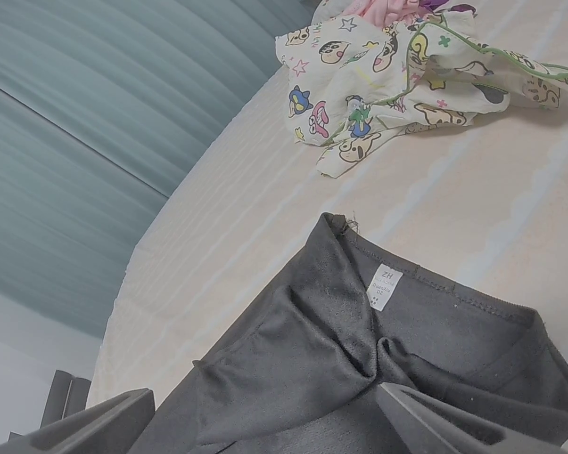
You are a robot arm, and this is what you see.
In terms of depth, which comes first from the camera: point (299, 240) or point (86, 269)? point (299, 240)
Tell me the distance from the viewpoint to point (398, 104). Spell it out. two hundred twenty-four millimetres
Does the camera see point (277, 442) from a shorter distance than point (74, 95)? yes
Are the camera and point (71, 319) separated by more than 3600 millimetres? no
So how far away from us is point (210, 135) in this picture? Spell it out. one thousand four hundred sixty millimetres
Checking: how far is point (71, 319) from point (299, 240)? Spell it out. two thousand five hundred twenty millimetres
